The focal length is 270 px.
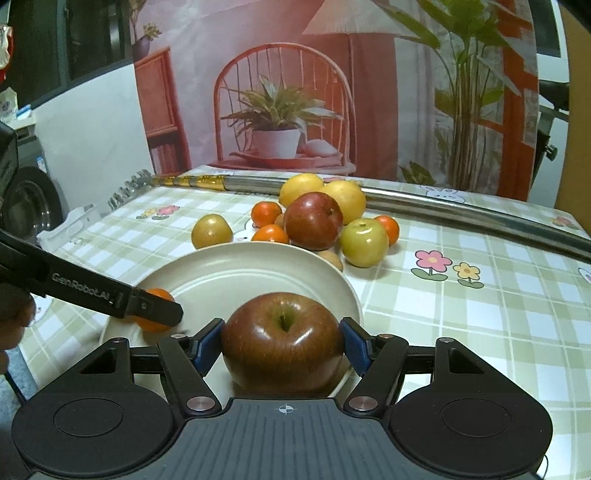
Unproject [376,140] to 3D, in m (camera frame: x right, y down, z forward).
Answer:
(0.235, -0.297, 0.625)

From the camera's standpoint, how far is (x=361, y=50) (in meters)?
0.500

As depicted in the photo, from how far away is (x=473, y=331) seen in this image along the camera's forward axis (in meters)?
0.177

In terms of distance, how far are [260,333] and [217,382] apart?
3.12 inches

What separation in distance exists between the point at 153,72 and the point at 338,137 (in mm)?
661

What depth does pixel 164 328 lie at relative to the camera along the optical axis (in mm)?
202

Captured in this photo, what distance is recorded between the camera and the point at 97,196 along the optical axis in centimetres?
124.1

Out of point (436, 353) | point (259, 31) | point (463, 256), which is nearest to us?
point (436, 353)

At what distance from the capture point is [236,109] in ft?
2.310

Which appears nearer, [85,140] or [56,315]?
[56,315]

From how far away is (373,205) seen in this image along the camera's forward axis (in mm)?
363

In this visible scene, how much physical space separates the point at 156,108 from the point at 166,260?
753mm

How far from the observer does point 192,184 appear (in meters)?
0.525

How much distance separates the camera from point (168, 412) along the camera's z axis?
51 millimetres

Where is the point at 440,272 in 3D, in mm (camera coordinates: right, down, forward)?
(155, 14, 242)

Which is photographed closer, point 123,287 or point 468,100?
point 123,287

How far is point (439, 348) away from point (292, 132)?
0.717m

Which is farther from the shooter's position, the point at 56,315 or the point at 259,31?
the point at 259,31

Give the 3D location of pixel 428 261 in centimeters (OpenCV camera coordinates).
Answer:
(15.0, 0.3, 26.0)

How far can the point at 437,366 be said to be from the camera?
0.068 metres

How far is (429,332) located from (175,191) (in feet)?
1.721

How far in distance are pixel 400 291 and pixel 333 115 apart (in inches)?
22.02

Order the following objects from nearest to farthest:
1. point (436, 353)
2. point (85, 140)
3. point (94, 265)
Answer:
1. point (436, 353)
2. point (94, 265)
3. point (85, 140)
